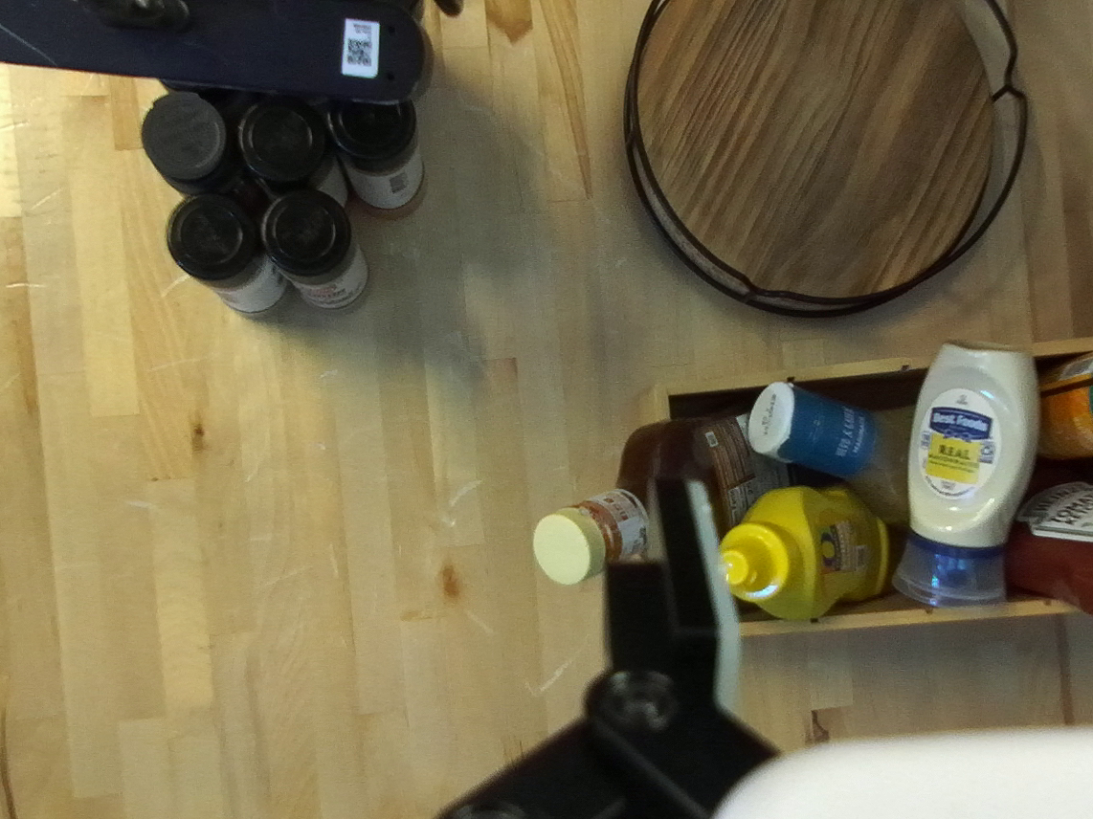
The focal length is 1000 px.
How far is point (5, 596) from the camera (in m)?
0.59
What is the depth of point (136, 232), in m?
0.60
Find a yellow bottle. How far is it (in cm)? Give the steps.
Position in the image: (804, 554)
Edges: (789, 488), (821, 615)
Size in the image = √((821 − 789)² + (615 − 488)²) = 131 px
Physical size ≈ 7.0 cm
Distance = focal length × physical size ÷ size in the image = 1000 × 7.0 ÷ 131 = 53.4 cm
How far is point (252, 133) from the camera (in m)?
0.50
